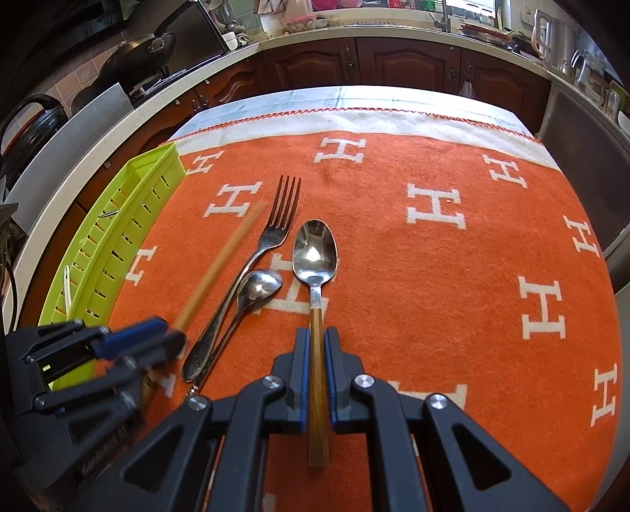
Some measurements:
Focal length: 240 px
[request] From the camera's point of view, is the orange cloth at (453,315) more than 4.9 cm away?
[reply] yes
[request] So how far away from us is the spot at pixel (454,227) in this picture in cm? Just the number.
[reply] 15.1
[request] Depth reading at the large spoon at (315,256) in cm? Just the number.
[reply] 15.2
